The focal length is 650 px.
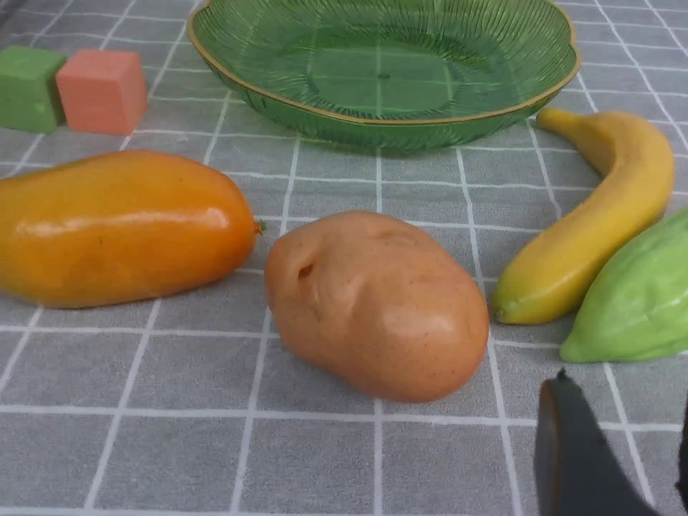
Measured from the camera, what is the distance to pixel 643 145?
0.331 metres

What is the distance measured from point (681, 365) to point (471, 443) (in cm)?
10.2

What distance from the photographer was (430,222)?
337 mm

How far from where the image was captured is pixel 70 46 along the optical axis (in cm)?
47.4

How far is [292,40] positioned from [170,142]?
146 mm

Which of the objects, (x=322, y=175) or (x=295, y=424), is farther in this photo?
(x=322, y=175)

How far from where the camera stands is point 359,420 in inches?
9.76

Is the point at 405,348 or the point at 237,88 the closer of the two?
the point at 405,348

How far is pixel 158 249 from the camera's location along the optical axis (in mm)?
264

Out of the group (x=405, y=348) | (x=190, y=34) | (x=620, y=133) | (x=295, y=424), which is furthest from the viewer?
(x=190, y=34)

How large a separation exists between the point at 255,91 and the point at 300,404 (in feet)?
0.609

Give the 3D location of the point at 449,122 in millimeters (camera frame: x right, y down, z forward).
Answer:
(57, -73, 349)

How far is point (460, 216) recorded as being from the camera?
341 mm

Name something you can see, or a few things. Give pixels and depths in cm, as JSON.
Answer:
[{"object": "green vegetable", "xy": [679, 275], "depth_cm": 25.2}, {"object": "potato", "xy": [374, 304], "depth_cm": 21.8}]

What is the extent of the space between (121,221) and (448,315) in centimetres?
13.2

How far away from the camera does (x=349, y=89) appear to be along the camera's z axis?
1.439ft

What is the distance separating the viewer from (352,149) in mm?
386

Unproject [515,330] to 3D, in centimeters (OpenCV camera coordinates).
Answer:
(7.6, 3.2, 28.3)
